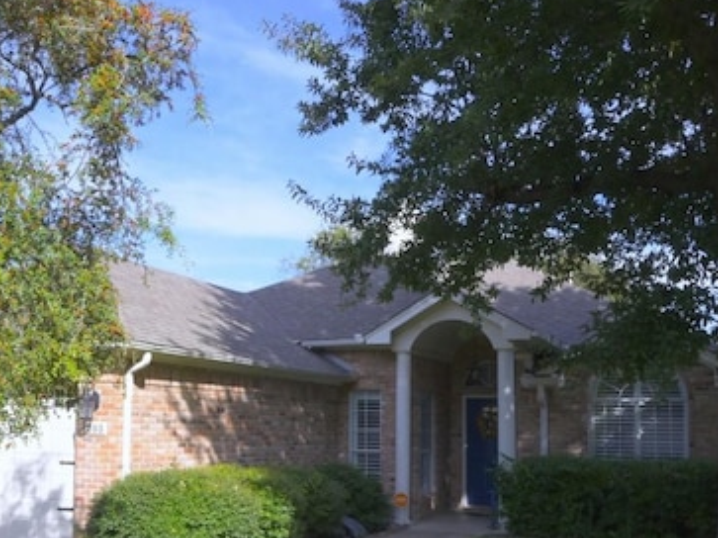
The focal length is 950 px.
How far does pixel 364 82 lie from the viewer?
1193 centimetres

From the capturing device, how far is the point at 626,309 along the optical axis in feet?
36.3

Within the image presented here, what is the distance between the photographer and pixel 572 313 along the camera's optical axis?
17.8 m

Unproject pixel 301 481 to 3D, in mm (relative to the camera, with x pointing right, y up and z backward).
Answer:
(-795, -2943, -13031)

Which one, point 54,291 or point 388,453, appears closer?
point 54,291

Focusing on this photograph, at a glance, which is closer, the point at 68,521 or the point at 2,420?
the point at 2,420

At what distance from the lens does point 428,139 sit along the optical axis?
10.5 meters

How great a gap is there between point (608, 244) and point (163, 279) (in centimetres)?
840

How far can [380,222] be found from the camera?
11713mm

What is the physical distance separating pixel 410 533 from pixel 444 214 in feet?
19.9

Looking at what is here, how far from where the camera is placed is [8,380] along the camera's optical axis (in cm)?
641

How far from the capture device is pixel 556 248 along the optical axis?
474 inches

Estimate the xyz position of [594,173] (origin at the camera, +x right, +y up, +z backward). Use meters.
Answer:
(2.58, 1.06, -10.76)

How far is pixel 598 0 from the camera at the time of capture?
334 inches

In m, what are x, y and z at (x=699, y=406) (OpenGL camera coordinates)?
(5.44, -2.21, -15.68)

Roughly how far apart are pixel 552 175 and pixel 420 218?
1635mm

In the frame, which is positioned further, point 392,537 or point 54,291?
point 392,537

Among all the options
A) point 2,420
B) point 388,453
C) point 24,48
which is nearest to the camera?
point 2,420

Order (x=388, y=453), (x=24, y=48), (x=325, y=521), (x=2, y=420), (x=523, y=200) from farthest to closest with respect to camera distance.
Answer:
(x=388, y=453) → (x=325, y=521) → (x=523, y=200) → (x=24, y=48) → (x=2, y=420)

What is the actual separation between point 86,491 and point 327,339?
655 centimetres

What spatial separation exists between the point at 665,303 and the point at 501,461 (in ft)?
18.4

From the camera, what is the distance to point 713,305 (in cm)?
1088

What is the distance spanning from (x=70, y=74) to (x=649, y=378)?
265 inches
